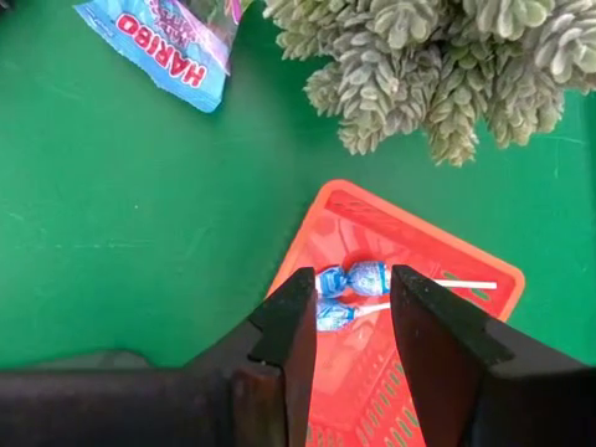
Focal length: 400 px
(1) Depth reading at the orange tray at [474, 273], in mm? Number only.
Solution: 207
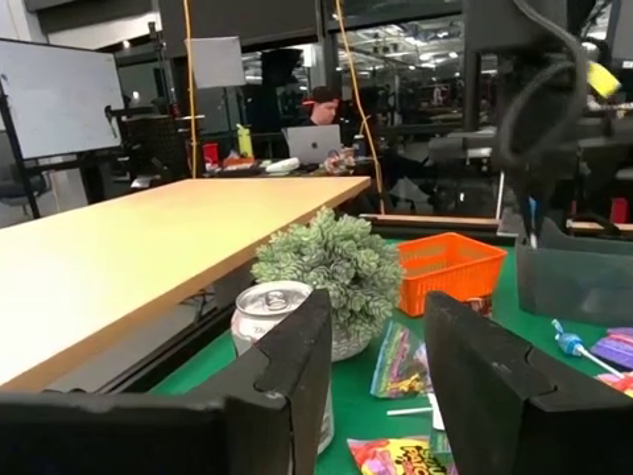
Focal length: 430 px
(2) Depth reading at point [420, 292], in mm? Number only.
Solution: 490
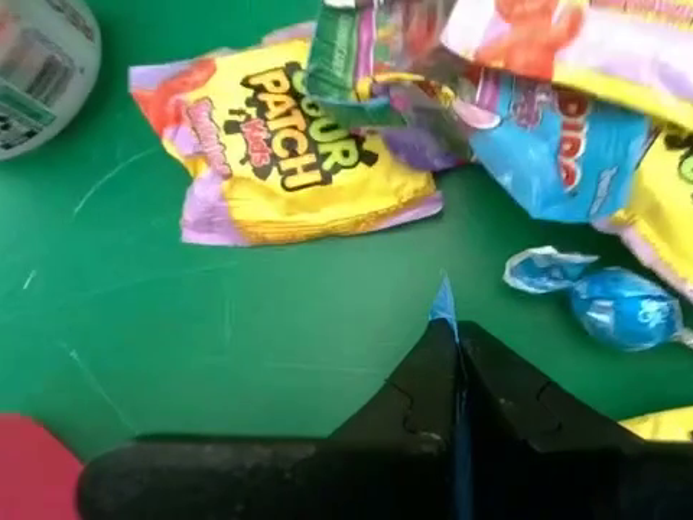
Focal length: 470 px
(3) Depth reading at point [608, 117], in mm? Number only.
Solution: 105
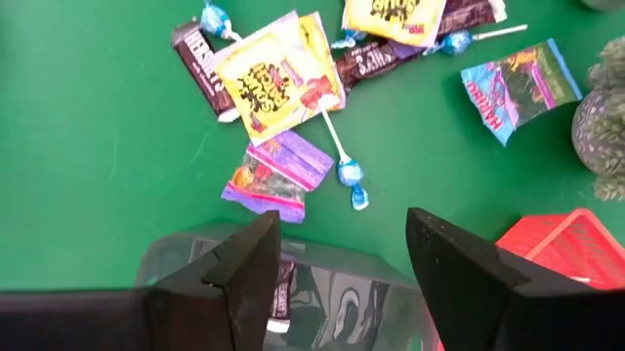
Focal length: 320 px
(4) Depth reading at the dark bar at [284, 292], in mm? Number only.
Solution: 270
